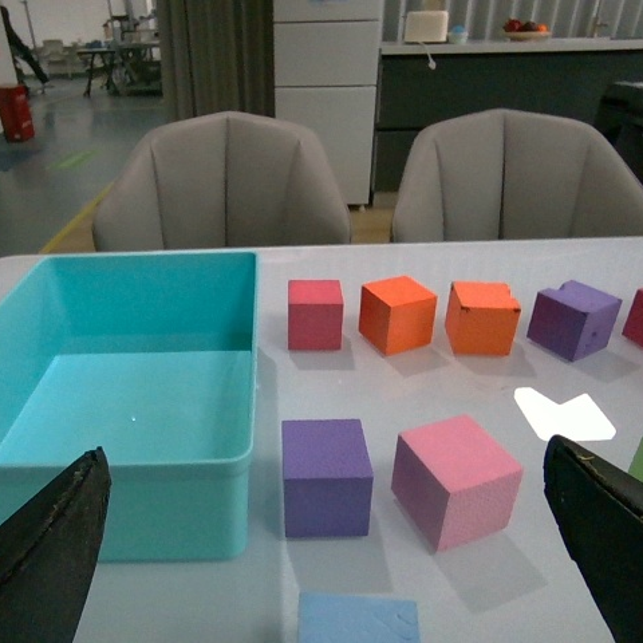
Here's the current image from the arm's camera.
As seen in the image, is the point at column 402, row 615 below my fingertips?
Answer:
Yes.
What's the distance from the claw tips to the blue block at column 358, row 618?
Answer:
Around 21.0 centimetres to the blue block at column 358, row 618.
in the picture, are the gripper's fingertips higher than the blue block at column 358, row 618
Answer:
Yes.
